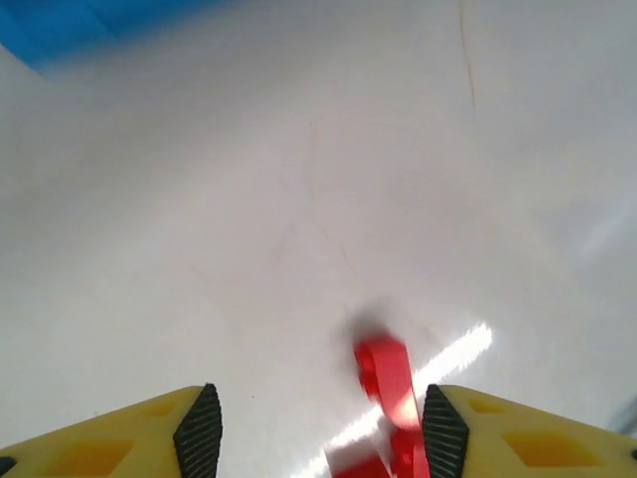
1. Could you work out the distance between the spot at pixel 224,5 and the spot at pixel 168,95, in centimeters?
Looks like 6.4 centimeters.
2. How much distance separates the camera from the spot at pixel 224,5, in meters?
Its depth is about 0.263 meters.
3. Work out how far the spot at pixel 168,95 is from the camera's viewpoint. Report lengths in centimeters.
Maybe 25.9 centimeters.
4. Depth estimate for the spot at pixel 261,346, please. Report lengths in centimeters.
Around 26.4 centimeters.
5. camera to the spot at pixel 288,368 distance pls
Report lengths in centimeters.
The depth is 26.6 centimeters.
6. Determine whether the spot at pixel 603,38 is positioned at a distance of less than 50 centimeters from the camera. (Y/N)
Y
